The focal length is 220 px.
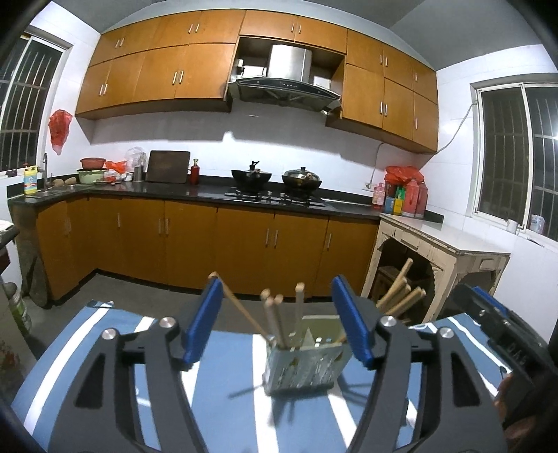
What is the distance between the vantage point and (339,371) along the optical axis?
0.948 feet

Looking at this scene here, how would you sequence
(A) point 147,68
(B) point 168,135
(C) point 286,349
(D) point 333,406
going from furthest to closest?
(B) point 168,135, (A) point 147,68, (D) point 333,406, (C) point 286,349

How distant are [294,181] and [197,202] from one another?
2.356ft

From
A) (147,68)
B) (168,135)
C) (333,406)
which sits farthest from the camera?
(168,135)

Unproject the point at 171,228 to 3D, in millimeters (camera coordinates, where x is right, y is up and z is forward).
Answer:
(-727, -10, 1335)

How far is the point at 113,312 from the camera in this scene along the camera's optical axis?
0.367 meters

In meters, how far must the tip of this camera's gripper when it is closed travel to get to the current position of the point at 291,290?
1.512

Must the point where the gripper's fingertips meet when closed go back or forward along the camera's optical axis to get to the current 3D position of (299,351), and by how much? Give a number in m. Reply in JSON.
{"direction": "forward", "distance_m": 0.114}

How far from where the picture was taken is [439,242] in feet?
2.713

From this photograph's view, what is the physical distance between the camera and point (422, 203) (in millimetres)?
1724

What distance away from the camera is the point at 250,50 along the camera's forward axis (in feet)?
4.605

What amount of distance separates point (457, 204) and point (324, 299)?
57.26 inches

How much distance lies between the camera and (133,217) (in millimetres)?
1276

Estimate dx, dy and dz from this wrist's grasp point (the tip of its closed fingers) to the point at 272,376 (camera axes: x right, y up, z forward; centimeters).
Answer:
(-0.8, -18.9, 13.3)

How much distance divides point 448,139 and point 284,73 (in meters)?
1.612

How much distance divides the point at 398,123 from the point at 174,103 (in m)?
1.897

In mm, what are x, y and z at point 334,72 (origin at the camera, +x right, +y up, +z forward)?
(523, 1433, 1550)

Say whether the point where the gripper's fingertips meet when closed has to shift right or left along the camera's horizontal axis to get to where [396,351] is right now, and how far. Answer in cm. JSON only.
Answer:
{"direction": "right", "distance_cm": 4.5}

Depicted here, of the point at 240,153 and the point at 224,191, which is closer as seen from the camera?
the point at 224,191

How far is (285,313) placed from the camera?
1463 millimetres

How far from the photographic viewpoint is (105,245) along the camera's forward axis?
130.4 cm

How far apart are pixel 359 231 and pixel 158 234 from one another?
143.6 cm

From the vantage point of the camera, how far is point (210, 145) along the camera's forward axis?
1740 mm

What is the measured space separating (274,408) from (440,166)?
88.37 inches

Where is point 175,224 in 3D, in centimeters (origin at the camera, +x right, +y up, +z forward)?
(-69.3, 2.1, 133.0)

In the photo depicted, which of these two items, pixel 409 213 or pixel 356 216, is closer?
pixel 356 216

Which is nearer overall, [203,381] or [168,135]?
[203,381]
